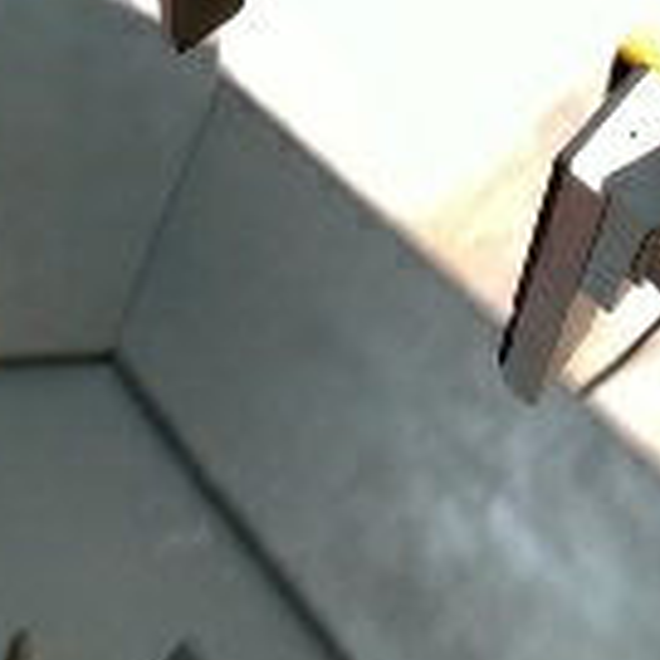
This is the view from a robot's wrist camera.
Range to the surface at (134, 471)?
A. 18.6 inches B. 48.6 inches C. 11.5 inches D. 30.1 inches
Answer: A
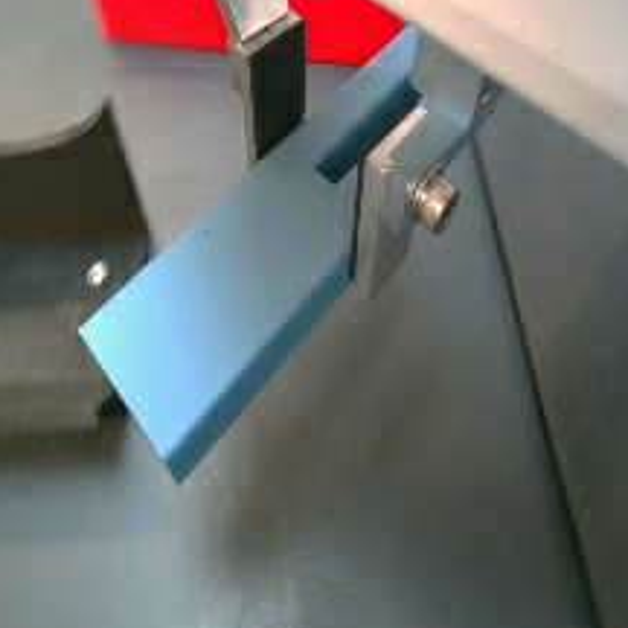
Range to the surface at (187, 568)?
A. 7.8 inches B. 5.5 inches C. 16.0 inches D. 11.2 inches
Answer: A
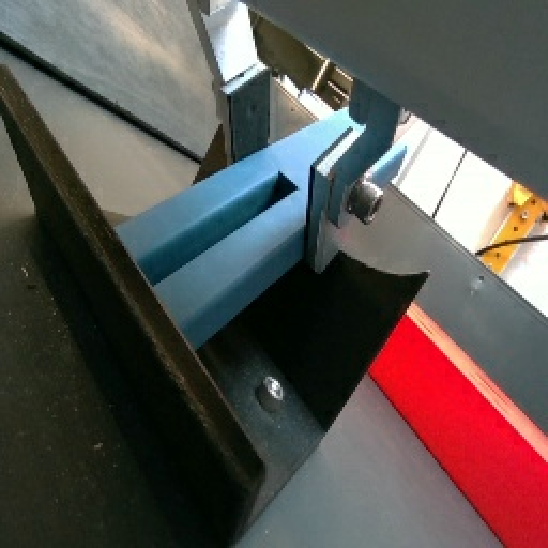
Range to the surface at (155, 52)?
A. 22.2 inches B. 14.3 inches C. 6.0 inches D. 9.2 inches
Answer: B
